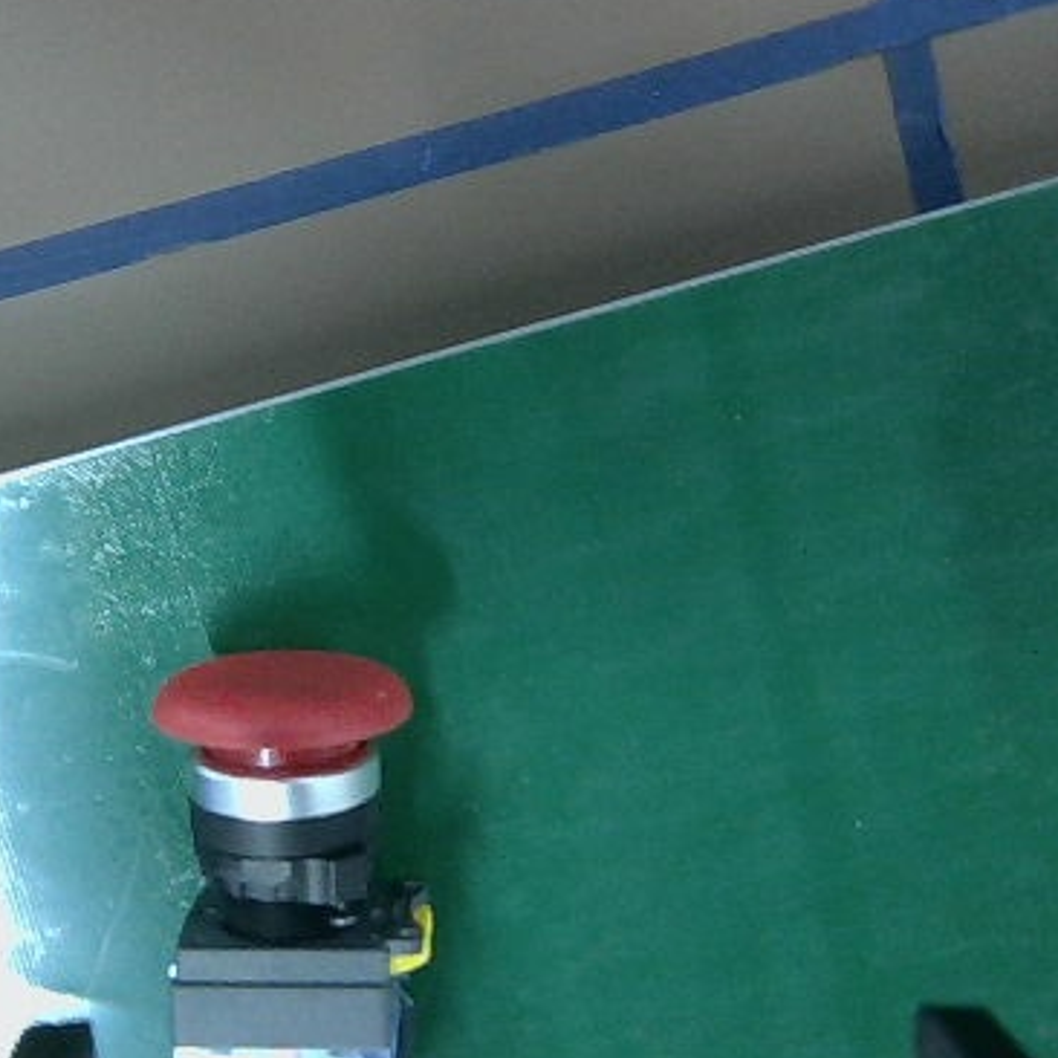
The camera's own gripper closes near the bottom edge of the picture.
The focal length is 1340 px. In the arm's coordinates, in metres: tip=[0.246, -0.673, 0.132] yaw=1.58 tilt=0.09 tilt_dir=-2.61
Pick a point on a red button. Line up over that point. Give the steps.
Red button: pixel (270, 709)
Going straight down, the gripper lands at: (485, 890)
Offset right in the image ≈ -0.032 m
Offset up in the image ≈ 0.034 m
Image right, in the arm's axes = (cos(yaw), sin(yaw)) = (cos(1.58), sin(1.58)) = (-0.009, 1.000)
Image up, in the arm's axes = (-sin(yaw), cos(yaw)) = (-1.000, -0.009)
Move = offset right * image right + offset up * image up = -0.032 * (-0.009, 1.000) + 0.034 * (-1.000, -0.009) = (-0.034, -0.032) m
Target = tip + move = (0.246, -0.673) + (-0.034, -0.032) = (0.212, -0.705) m
Distance to move = sqrt((-0.034)^2 + (-0.032)^2) = 0.047 m
Lined up before the move (within 0.02 m)? 0.047 >= 0.02, so no
